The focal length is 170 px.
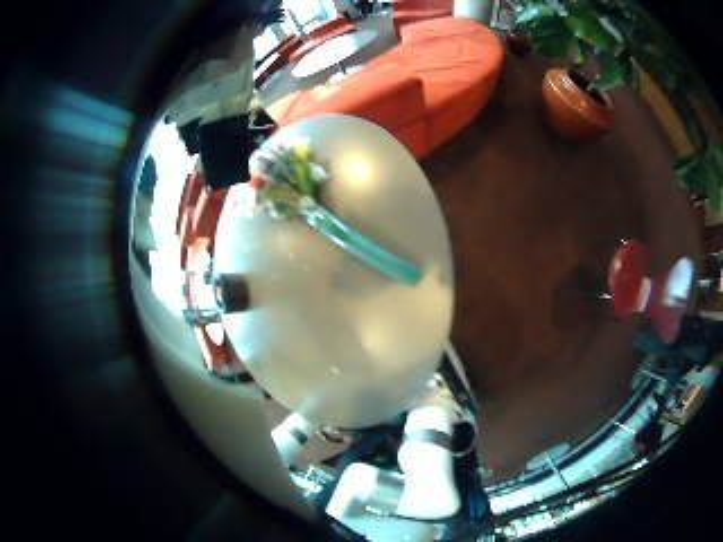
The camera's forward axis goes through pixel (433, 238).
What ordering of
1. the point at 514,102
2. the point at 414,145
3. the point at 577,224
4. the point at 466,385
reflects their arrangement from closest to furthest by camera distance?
the point at 466,385
the point at 414,145
the point at 577,224
the point at 514,102

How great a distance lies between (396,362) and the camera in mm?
279

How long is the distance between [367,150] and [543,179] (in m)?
1.268

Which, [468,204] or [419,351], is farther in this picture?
[468,204]

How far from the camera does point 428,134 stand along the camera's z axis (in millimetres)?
914

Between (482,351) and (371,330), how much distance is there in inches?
39.70

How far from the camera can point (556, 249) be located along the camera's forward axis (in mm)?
1041

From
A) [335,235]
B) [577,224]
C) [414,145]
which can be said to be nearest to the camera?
[335,235]

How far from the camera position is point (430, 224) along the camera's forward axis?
308mm

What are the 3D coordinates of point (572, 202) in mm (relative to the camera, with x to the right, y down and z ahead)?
(1078, -286, 1073)

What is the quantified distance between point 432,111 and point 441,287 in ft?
2.939

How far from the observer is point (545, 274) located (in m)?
1.026

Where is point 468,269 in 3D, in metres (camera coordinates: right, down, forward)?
(0.219, 0.198, 1.058)

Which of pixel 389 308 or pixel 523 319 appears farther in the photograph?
pixel 523 319

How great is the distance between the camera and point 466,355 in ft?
3.239

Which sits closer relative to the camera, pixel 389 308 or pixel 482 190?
pixel 389 308

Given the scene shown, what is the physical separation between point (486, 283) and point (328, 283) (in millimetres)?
943

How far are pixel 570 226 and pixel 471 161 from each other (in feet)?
2.929

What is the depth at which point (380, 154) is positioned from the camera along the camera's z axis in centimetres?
33.1

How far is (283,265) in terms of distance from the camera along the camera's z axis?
1.031ft

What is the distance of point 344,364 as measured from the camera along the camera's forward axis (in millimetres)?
281

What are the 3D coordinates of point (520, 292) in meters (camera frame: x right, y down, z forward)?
(0.574, 0.357, 1.023)

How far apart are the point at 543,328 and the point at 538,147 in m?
1.387
